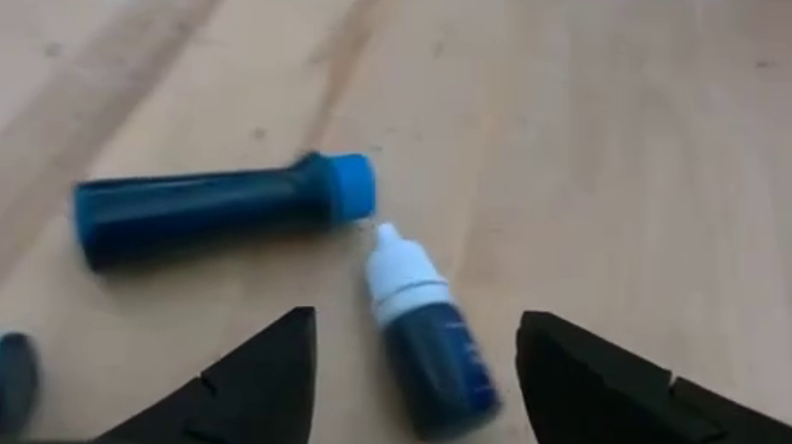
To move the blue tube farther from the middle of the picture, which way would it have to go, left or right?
left
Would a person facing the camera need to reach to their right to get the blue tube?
yes
